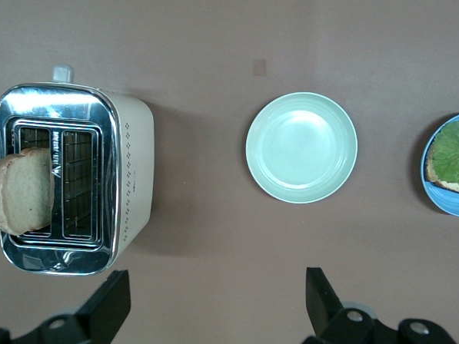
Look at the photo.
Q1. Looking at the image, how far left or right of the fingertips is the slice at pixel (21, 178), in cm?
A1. Left: 24.7 cm.

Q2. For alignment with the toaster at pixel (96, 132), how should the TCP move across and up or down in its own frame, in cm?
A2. Left: 16.3 cm, up: 8.2 cm.

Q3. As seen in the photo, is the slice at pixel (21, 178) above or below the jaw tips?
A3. Above.

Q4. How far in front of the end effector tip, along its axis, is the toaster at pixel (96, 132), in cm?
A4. Approximately 20.5 cm.

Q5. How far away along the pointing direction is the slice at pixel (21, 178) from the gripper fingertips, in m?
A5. Approximately 0.189 m.

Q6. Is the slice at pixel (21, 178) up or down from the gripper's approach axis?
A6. Up.

